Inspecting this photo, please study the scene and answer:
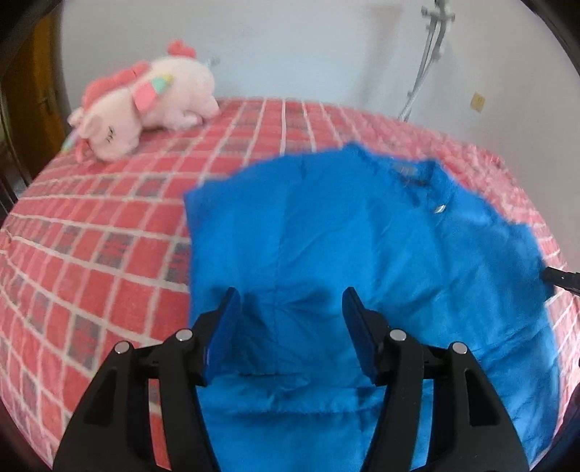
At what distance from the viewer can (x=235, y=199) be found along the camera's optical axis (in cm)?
17.0

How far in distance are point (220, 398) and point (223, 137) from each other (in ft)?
1.124

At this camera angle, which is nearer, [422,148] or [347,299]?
[347,299]

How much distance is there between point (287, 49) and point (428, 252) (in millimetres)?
904

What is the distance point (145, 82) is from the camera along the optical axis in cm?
23.5

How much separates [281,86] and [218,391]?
0.980 meters

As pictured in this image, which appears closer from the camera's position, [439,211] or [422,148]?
[439,211]

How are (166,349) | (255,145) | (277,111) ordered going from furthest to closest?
(277,111), (255,145), (166,349)

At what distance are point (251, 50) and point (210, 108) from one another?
56.5 cm

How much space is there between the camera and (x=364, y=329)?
8.2cm

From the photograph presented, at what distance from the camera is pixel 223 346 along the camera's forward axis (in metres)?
0.084

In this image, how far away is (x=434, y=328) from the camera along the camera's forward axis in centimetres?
12.1

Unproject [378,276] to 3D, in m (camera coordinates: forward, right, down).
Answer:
(0.143, 0.061, 0.025)

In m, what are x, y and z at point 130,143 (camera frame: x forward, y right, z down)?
(0.282, -0.265, -0.161)

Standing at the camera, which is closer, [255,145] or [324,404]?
[324,404]

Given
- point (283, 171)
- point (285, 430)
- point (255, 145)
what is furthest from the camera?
point (255, 145)

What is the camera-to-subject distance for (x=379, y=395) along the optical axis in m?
0.109

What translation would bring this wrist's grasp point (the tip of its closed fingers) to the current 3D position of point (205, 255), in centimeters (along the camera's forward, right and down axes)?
(0.6, -5.3, -2.5)

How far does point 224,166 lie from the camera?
10.52 inches

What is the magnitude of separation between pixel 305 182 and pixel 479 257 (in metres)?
0.193

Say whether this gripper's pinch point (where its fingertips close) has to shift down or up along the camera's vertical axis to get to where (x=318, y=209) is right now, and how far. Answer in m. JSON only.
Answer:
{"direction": "up", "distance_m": 0.058}

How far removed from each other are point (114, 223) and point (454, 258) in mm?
344

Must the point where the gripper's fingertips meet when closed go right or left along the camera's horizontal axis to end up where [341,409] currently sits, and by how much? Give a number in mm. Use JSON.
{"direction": "right", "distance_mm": 31}

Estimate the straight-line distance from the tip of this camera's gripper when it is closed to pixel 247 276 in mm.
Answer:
28

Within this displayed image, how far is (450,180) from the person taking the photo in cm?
28.0

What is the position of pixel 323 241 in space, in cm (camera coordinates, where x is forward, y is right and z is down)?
(15.1, 2.3, 0.2)

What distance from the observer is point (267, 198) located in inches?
6.98
